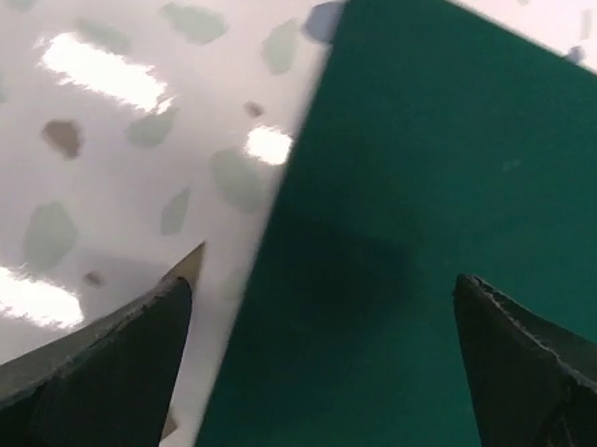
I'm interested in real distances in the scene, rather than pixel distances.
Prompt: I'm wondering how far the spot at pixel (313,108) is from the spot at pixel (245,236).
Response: Roughly 1.7 in.

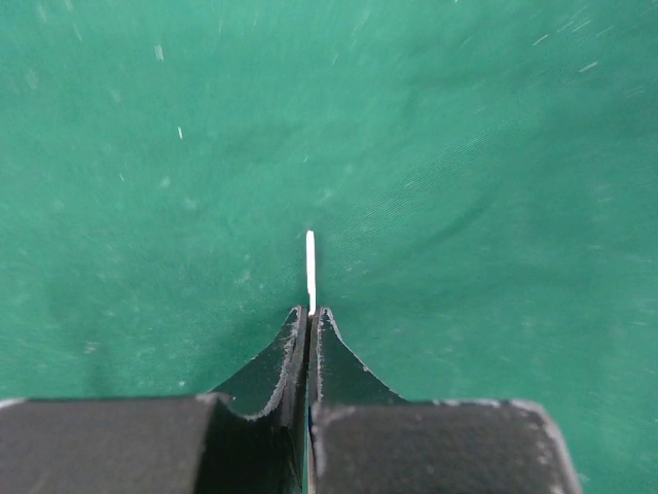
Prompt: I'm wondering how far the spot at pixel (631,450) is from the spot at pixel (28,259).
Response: Roughly 10.2 in.

